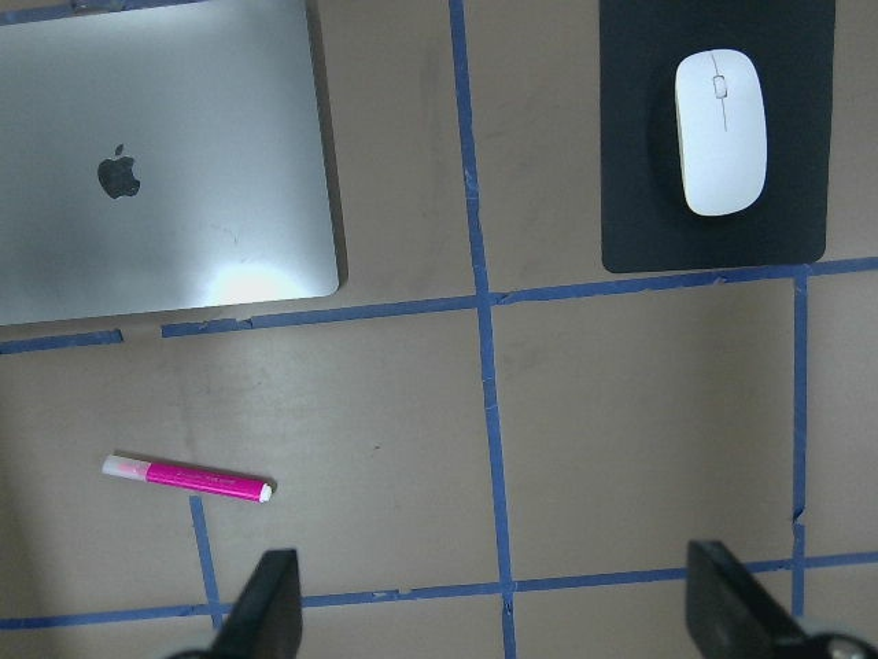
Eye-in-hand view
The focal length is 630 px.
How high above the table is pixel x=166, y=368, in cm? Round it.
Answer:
0 cm.
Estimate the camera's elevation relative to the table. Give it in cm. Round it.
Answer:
48 cm.
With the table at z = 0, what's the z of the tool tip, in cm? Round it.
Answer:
33 cm.
